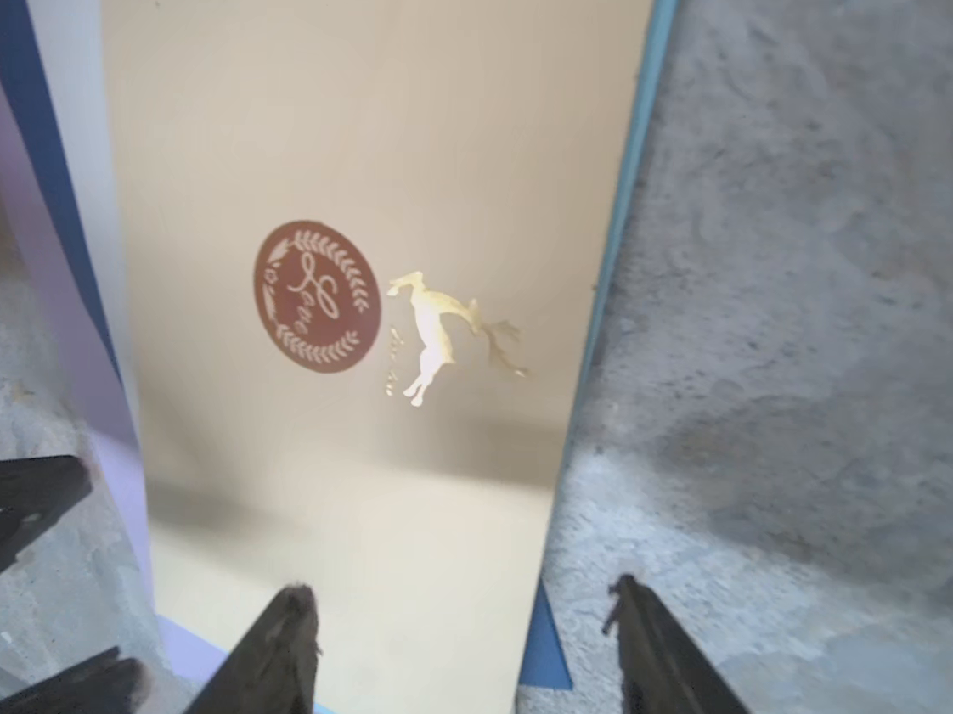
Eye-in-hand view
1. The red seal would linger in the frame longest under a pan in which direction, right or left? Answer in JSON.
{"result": "left"}
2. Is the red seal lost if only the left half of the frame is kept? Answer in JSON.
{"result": "no"}
